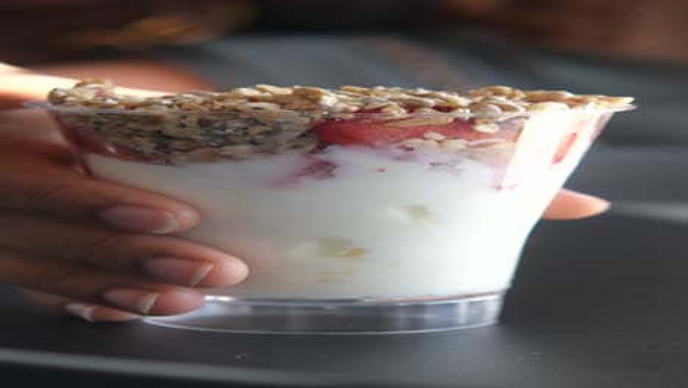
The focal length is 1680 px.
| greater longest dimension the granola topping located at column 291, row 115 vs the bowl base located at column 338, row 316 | The granola topping |
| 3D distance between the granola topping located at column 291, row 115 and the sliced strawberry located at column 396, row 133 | 2 centimeters |
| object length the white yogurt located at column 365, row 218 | 8 centimeters |
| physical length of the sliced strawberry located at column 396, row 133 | 4 centimeters |
